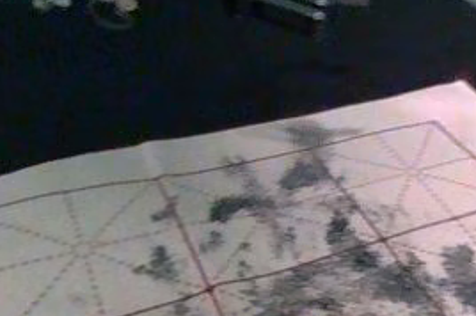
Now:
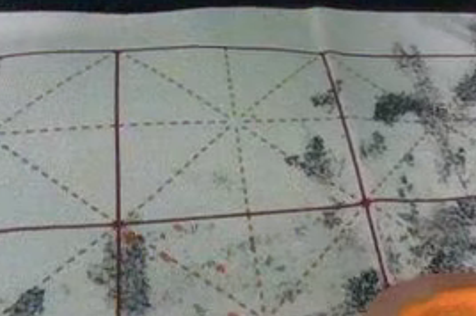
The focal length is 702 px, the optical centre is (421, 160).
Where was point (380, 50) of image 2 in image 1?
[209, 165]
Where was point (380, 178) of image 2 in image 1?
[221, 266]
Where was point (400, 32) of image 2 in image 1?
[225, 147]
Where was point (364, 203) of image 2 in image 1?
[209, 289]
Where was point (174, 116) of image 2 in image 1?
[25, 257]
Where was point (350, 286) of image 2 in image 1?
out of view
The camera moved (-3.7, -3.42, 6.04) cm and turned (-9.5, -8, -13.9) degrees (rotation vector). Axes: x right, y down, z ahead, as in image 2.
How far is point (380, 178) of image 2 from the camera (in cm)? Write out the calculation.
Same point in image 1: (221, 266)
Lens distortion: small
Without the rotation = (221, 266) rotated by (9.5, 8, 13.9) degrees = (319, 111)
Shift in y = 111 − 178 = -67 px
Pixels from centre = 111 − 160 = -49 px
Depth = (focal length × move down − pixels from centre × move ahead) ÷ shift = (702 × (-3.42) − (-49) × 6.04) ÷ (-67) = (-2400.84 − (-295.96)) ÷ (-67) = -2104.88 ÷ (-67) = 31.4 cm
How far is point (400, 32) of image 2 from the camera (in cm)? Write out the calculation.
Same point in image 1: (225, 147)
Lens distortion: small
Without the rotation = (225, 147) rotated by (9.5, 8, 13.9) degrees = (346, -3)
Shift in x = 346 − 400 = -54 px
Pixels from centre = 346 − 421 = -75 px
Depth = (focal length × move right − pixels from centre × move ahead) ÷ shift = (702 × (-3.7) − (-75) × 6.04) ÷ (-54) = (-2597.4 − (-453)) ÷ (-54) = -2144.4 ÷ (-54) = 39.7 cm
